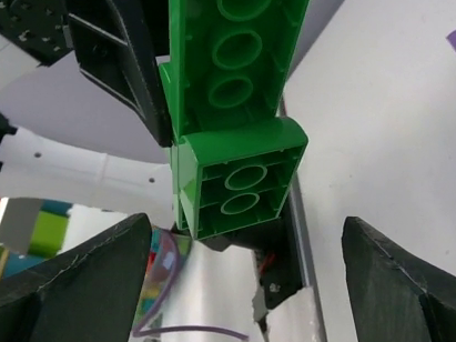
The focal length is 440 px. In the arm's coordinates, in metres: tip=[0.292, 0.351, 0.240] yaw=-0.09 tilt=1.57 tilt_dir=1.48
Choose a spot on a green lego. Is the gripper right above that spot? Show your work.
Green lego: at (233, 174)
Spot straight below the gripper: (245, 223)
Offset right in the image ≈ 0.022 m (as if seen from straight overhead; perspective puts the point's pixel left of the landing spot)
Offset up in the image ≈ 0.000 m
Image right, in the arm's axes = (cos(yaw), sin(yaw)) = (cos(-0.09), sin(-0.09)) = (0.996, -0.090)
Image up, in the arm's axes = (-sin(yaw), cos(yaw)) = (0.090, 0.996)
Move = offset right * image right + offset up * image up = 0.022 * (0.996, -0.090) + 0.000 * (0.090, 0.996) = (0.022, -0.002) m
Target = tip + move = (0.292, 0.351) + (0.022, -0.002) = (0.314, 0.349) m
Length of the move = sqrt(0.022^2 + (-0.002)^2) = 0.022 m
Lined up (within 0.02 m)? 0.022 >= 0.02, so no
